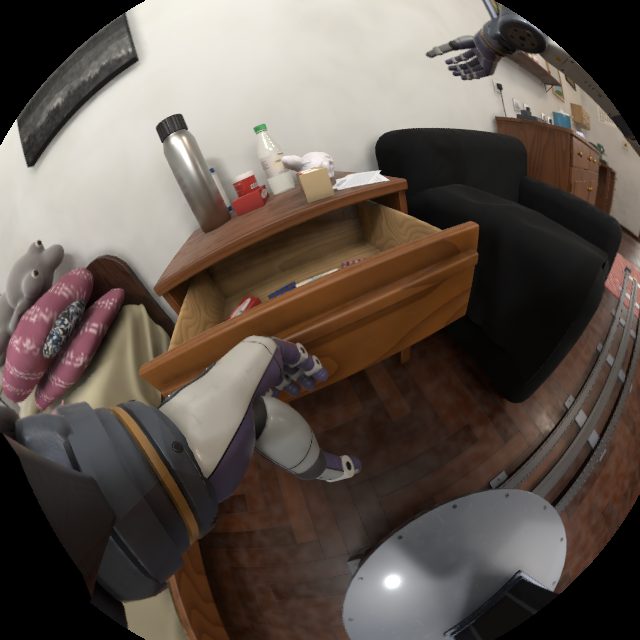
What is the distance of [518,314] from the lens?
32.8 cm

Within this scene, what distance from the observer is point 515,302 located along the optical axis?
325 millimetres

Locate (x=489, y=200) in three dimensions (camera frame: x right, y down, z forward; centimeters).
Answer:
(41.2, -29.1, 36.5)

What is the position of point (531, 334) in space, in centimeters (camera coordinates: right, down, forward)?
(43.6, 3.0, 30.3)

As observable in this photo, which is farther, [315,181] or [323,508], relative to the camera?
[323,508]

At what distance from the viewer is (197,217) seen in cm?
44.5

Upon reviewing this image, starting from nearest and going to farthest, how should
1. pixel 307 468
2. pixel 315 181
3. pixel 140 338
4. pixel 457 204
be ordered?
pixel 307 468 → pixel 315 181 → pixel 457 204 → pixel 140 338

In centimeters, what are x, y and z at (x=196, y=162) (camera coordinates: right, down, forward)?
(-28.5, -36.4, 35.8)

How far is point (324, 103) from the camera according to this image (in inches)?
18.73

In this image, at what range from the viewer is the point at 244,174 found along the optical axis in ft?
1.446

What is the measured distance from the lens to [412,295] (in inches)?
10.18

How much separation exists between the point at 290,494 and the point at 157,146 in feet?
3.896

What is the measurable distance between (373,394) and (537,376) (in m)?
0.526

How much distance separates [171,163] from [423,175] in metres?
0.661

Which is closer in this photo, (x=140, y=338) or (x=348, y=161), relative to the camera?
(x=140, y=338)

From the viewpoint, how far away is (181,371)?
22.3 cm

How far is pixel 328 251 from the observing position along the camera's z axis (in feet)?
1.893

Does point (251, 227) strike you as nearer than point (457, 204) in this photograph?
Yes

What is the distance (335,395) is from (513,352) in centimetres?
58.8

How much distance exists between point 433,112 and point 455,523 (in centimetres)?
128.9

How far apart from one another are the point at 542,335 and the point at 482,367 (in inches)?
11.61

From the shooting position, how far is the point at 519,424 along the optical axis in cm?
44.1

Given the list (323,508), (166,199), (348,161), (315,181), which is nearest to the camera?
(315,181)
